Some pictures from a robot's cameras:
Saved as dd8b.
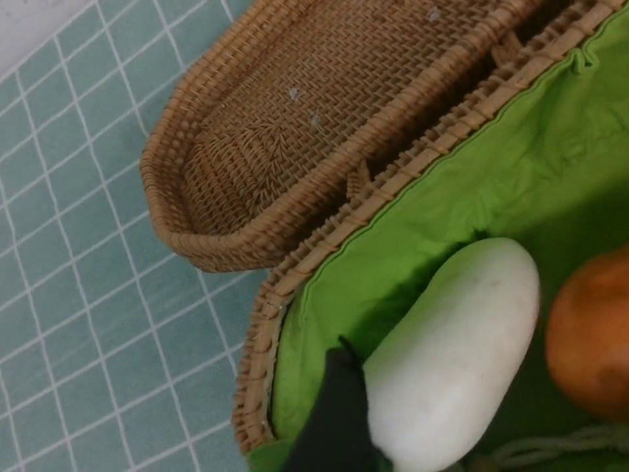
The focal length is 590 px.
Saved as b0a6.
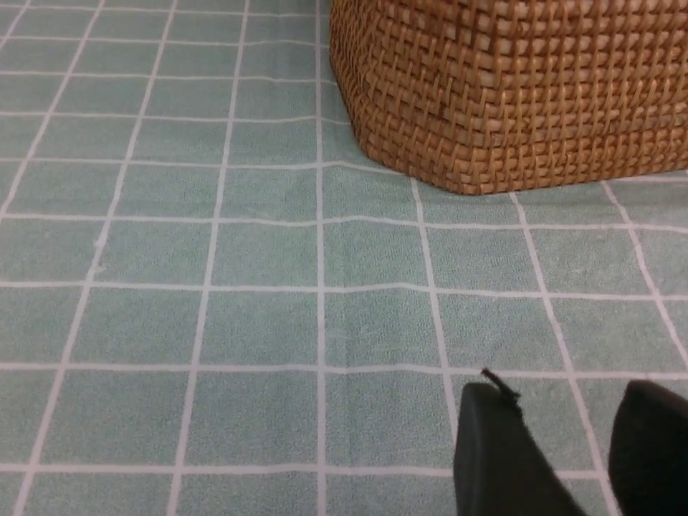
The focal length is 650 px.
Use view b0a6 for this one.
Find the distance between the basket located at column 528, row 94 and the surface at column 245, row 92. 0.167 metres
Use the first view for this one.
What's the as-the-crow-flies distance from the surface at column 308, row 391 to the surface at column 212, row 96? 0.206 metres
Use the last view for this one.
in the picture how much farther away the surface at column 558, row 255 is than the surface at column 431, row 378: 0.052 metres
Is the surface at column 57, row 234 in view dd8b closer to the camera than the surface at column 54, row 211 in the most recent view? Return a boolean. False
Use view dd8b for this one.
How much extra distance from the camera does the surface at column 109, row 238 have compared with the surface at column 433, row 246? 0.214 metres
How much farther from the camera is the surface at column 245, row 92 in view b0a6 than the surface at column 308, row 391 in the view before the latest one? 0.172 metres
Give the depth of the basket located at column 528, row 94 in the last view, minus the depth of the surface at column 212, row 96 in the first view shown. -0.063 metres
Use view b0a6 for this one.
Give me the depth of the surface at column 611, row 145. 0.319 metres
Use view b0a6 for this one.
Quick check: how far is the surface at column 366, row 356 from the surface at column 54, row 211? 0.161 metres
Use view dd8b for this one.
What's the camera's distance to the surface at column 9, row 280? 0.467 metres
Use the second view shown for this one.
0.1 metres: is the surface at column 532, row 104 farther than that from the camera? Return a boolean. True
